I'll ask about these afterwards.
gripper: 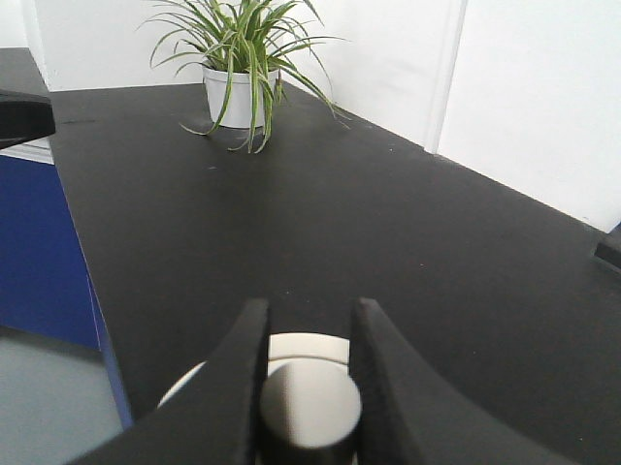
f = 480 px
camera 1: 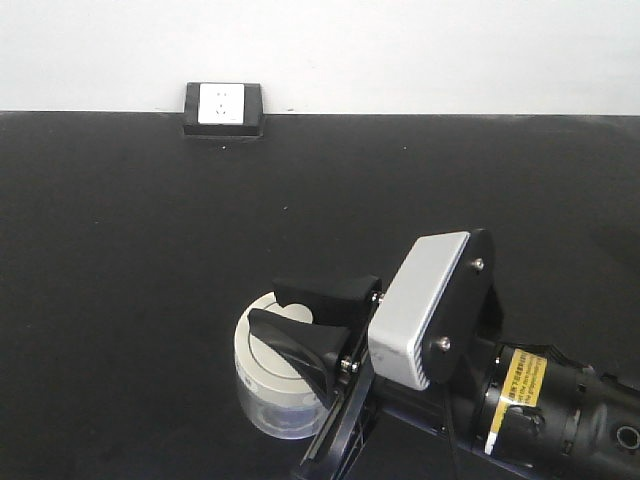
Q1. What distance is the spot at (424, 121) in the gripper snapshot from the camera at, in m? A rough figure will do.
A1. Close to 1.08 metres.

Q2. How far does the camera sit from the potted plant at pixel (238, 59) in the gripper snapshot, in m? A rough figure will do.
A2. 1.04 metres or so.

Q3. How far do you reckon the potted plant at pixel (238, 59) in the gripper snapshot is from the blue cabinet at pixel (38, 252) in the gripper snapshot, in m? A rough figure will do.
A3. Approximately 0.73 metres.

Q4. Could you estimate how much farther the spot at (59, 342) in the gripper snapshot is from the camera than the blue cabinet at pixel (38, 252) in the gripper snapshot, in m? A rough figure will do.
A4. About 0.25 metres further away.

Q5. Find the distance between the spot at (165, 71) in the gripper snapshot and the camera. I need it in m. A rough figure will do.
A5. Its depth is about 1.39 metres.

